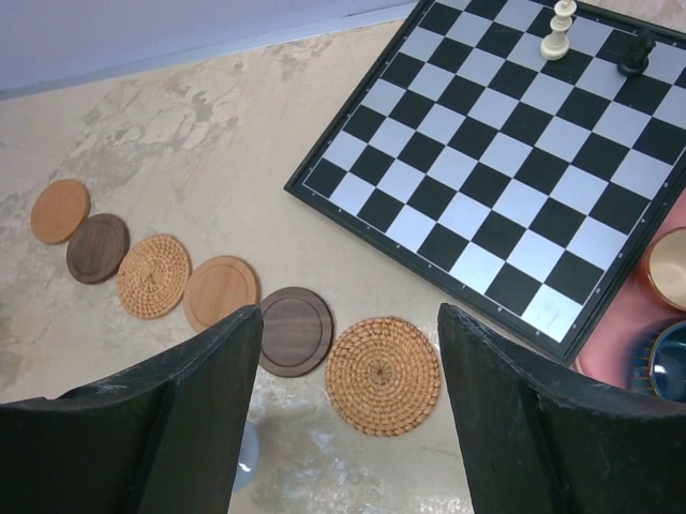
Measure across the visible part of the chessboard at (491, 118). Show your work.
True size ≈ 31.5 cm
Opposite edges: (384, 50), (658, 224)
Apparent size = √((658 − 384)² + (224 − 50)²) = 325 px
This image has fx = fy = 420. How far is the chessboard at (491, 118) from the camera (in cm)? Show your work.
Depth = focal length × true size ÷ apparent size = 420 × 31.5 ÷ 325 = 40.7 cm
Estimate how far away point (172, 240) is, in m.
0.49
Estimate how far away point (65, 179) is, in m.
0.56
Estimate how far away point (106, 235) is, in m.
0.51
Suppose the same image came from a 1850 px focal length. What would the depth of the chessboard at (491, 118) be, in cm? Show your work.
Depth = focal length × true size ÷ apparent size = 1850 × 31.5 ÷ 325 = 179.3 cm
